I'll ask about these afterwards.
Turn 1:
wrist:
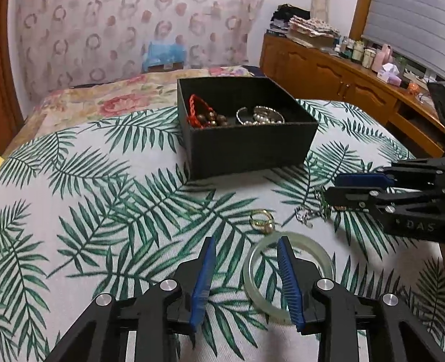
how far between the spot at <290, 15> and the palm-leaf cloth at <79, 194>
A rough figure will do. 2162 mm
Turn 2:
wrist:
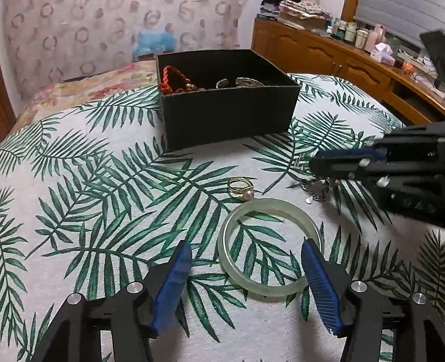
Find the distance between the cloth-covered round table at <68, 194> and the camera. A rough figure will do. 161 mm
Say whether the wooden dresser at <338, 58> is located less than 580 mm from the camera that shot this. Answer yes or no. no
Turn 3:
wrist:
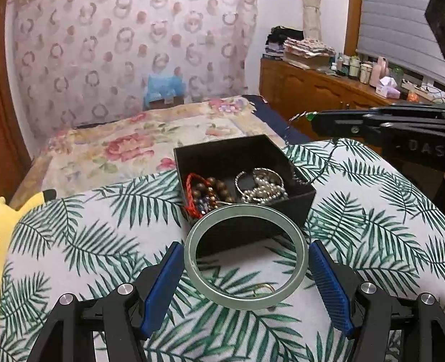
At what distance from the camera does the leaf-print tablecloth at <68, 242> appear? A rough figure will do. 227 mm
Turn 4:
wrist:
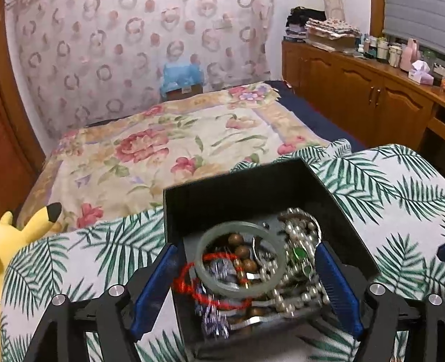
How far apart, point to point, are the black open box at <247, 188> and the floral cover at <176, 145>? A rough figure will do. 748 mm
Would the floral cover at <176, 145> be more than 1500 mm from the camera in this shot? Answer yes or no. no
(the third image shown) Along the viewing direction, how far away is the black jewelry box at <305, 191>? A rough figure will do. 224 mm
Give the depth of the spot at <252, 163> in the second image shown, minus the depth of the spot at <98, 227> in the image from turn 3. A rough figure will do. -53 mm
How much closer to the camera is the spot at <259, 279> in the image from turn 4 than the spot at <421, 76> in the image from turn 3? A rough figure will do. 811 mm
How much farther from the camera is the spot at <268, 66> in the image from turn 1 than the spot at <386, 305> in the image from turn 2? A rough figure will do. 1910 mm
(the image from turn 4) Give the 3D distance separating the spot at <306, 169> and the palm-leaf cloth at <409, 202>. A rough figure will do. 159 mm
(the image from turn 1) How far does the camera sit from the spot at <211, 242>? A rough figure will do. 115 mm
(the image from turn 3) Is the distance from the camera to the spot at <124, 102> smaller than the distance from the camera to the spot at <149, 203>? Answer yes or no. no
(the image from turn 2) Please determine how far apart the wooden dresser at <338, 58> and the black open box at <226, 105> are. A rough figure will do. 1413 mm
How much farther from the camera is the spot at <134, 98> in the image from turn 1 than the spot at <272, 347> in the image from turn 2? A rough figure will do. 902 mm
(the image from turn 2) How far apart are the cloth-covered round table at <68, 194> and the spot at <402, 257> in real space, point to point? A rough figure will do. 293 mm
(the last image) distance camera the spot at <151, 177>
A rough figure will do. 744 mm
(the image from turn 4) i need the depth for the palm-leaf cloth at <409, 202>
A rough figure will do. 199 mm
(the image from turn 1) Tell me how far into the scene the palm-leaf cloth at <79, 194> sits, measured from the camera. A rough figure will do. 189 mm
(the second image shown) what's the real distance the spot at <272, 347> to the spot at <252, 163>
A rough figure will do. 146 mm
